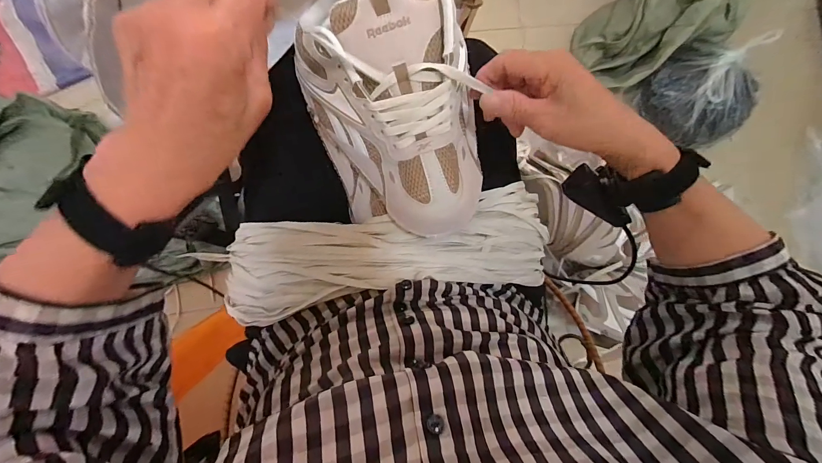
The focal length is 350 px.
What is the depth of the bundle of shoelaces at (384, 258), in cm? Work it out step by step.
Opposite edges: (226, 279), (547, 231)
Physical span ~ 36.1 cm
Apparent span = sqrt((547 - 226)**2 + (279 - 231)**2) = 325 px
Distance from the camera = focal length * physical span / apparent span = 350 * 36.1 / 325 = 38.9 cm
